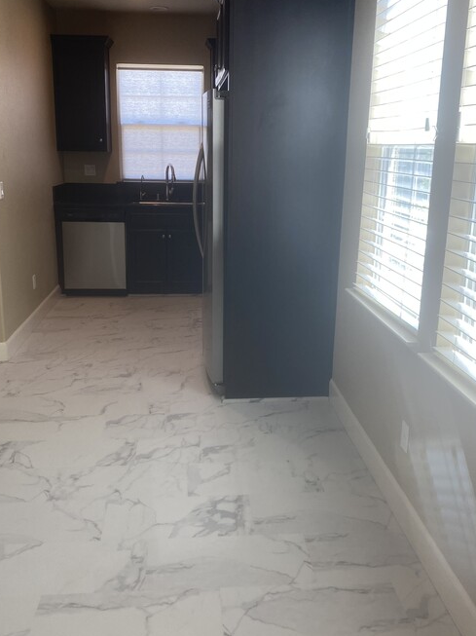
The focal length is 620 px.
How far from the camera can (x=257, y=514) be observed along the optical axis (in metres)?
2.45

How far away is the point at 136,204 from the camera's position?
5647 mm

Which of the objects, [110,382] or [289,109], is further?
[110,382]

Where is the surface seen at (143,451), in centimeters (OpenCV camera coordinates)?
(-45, 63, 294)

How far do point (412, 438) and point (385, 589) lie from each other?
537 mm

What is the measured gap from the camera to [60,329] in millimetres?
4846

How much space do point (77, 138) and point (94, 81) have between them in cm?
54

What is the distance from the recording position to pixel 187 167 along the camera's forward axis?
20.4 feet

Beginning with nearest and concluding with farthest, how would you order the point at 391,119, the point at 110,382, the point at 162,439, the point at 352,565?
the point at 352,565 → the point at 391,119 → the point at 162,439 → the point at 110,382

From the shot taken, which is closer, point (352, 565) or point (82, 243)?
point (352, 565)

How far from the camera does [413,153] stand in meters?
2.34

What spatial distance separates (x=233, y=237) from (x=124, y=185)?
3189 millimetres

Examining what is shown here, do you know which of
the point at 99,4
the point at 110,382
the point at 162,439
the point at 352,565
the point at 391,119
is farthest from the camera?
the point at 99,4

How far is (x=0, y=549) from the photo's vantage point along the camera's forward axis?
87.2 inches

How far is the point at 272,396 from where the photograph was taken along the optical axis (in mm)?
3534

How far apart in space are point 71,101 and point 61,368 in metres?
2.85

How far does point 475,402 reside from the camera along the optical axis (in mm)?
1774

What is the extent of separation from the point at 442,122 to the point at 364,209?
897mm

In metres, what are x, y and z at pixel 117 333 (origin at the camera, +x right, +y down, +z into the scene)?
(-0.93, 0.12, 4.77)

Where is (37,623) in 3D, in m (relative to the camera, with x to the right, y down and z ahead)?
(-0.61, 0.92, 1.88)

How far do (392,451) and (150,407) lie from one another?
1446mm

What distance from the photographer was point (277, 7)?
2969 mm

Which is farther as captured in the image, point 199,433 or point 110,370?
point 110,370
